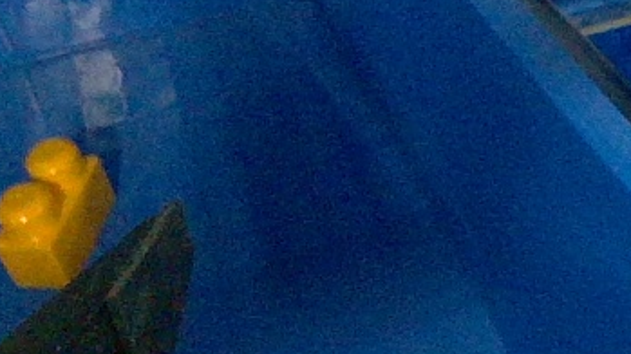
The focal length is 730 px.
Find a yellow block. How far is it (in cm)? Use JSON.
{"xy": [51, 215], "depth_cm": 37.2}
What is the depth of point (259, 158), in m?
0.47
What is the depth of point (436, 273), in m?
0.39
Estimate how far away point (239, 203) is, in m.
0.44
